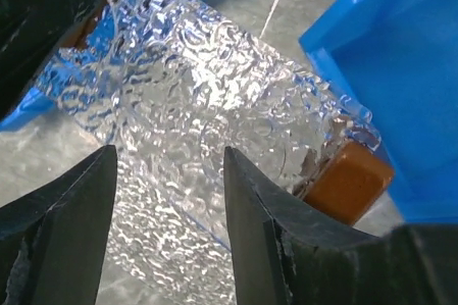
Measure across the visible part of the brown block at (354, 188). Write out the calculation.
Actual span ≈ 2.1 cm
Edges: (324, 165), (372, 203)
Span in the image = √((372 − 324)² + (203 − 165)²) = 61 px
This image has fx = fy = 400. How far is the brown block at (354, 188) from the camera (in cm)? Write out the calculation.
Distance = focal length × actual span / span in the image = 400 × 2.1 / 61 = 13.8 cm
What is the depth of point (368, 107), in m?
0.34
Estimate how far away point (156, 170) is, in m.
0.19
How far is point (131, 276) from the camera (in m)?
0.40
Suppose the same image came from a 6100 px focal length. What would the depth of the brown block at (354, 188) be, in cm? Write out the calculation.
Distance = focal length × actual span / span in the image = 6100 × 2.1 / 61 = 210.0 cm
